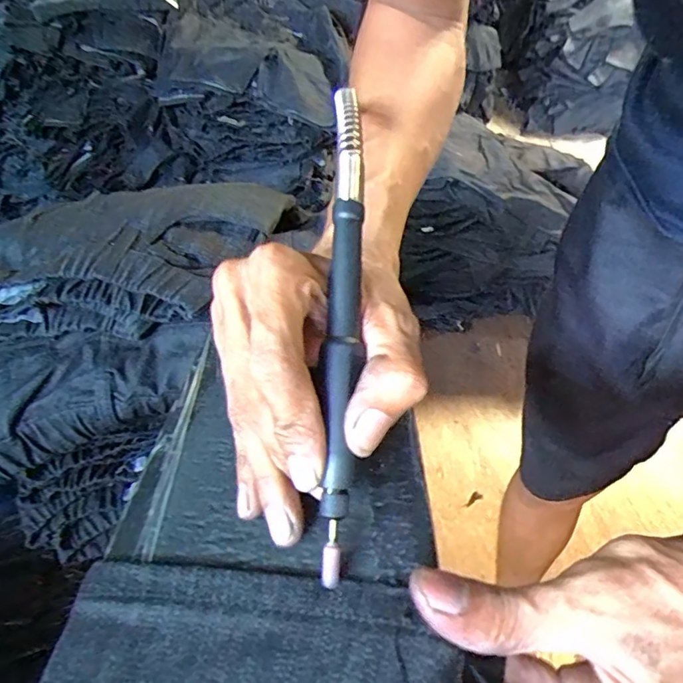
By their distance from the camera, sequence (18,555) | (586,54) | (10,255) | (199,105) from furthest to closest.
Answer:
(586,54) > (199,105) > (18,555) > (10,255)

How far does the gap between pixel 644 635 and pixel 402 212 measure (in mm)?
235

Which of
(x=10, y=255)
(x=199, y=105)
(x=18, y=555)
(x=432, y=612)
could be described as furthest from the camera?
(x=199, y=105)

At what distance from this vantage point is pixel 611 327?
431mm

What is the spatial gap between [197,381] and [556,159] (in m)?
1.609

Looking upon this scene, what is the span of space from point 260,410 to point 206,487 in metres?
0.062

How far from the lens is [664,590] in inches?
6.33

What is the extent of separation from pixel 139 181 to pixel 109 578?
124.9cm

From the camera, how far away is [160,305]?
1.393ft

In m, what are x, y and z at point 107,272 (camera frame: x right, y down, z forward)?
(-0.196, -0.058, 0.417)

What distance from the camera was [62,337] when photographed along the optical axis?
449 mm

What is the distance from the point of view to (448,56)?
1.147 feet

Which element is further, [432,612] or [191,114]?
[191,114]

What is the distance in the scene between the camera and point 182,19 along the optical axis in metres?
1.217

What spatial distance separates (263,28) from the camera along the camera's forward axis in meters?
1.248

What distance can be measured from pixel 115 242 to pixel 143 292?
0.191 feet

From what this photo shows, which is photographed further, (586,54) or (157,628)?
(586,54)

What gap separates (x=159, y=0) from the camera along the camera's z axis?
47.84 inches

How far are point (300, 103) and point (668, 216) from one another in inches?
37.61

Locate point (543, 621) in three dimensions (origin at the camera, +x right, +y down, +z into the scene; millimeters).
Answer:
(68, 94, 166)

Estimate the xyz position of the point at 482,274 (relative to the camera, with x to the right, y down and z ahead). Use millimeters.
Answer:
(395, -188, 1400)

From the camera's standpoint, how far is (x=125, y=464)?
61.4 cm

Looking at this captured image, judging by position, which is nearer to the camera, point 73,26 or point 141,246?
point 141,246
